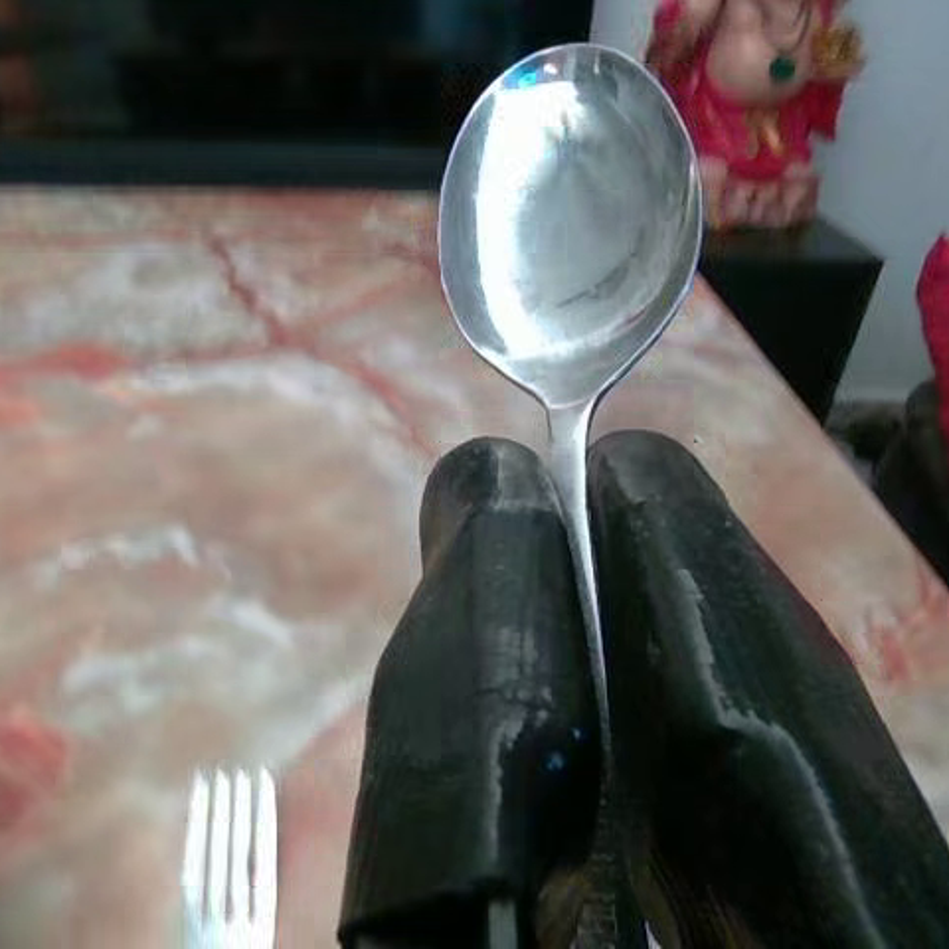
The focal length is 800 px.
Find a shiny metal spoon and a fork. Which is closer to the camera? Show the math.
Shiny metal spoon: pixel (570, 188), depth ≈ 12.2 cm
Fork: pixel (232, 819), depth ≈ 22.8 cm
Compare the depths: 12.2 < 22.8
Closer: shiny metal spoon
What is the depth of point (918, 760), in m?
0.257
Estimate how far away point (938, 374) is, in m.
0.856
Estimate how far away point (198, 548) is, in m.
0.326
